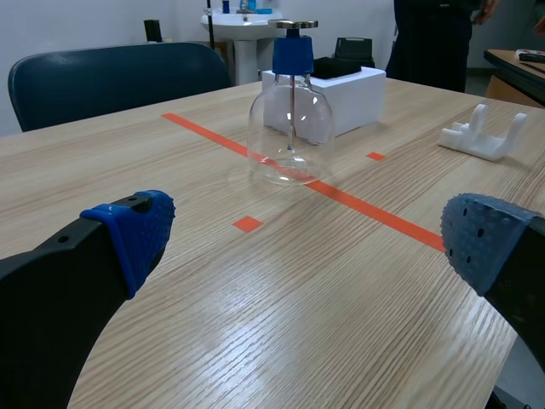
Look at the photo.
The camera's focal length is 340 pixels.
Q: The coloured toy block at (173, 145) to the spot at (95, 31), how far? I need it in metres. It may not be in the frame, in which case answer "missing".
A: missing
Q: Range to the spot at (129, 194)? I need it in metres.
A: 0.339 m
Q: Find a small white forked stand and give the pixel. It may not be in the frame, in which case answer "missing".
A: (481, 137)
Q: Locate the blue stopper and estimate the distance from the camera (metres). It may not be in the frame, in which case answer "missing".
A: (293, 56), 0.306 m
